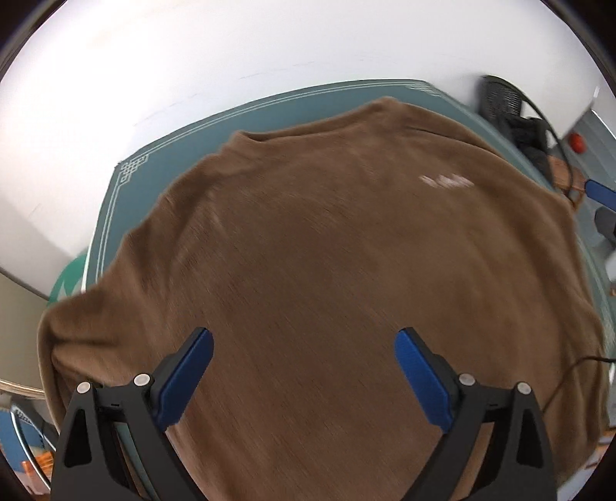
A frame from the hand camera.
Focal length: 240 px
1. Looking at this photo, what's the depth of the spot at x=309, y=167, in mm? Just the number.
251
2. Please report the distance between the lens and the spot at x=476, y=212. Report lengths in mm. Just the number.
212
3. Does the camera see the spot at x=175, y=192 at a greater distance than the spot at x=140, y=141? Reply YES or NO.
NO.
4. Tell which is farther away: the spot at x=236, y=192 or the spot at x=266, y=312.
spot at x=236, y=192
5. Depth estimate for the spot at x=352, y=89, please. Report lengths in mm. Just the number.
408
